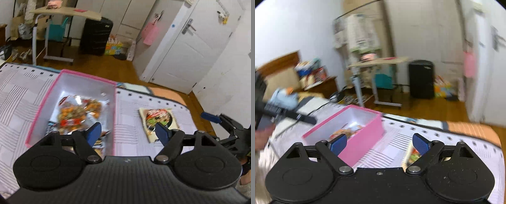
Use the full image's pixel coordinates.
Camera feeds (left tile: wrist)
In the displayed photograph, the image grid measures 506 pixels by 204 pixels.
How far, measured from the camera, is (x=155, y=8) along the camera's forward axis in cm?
127.2

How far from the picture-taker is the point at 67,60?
1.16 meters

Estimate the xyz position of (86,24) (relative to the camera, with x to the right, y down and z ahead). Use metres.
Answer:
(-0.493, -0.866, 1.148)

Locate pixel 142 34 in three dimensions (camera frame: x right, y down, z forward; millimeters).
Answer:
(219, -853, 1439)

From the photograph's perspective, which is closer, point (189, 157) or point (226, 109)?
point (189, 157)

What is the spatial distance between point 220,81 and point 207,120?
2.001 ft

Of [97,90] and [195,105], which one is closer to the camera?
[97,90]

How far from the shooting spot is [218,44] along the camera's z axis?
1.15 meters

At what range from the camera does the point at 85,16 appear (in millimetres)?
627

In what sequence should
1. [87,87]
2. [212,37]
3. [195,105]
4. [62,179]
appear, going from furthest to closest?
[195,105] > [212,37] > [87,87] > [62,179]

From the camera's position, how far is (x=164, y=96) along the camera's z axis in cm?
65.5

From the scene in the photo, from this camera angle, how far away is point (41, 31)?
923mm

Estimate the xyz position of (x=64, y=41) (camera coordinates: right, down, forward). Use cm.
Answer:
(-79.5, -71.8, 121.8)

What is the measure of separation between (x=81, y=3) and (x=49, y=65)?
88.3cm

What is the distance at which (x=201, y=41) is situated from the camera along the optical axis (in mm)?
1133

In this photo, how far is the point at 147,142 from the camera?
399 mm

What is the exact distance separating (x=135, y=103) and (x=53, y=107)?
0.34 meters

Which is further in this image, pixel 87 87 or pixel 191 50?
pixel 191 50

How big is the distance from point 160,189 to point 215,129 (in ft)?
5.78

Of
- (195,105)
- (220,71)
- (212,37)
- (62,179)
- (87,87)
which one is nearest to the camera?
(62,179)

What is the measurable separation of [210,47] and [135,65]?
1157 mm

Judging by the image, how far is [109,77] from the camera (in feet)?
4.36

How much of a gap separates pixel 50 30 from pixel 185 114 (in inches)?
60.19
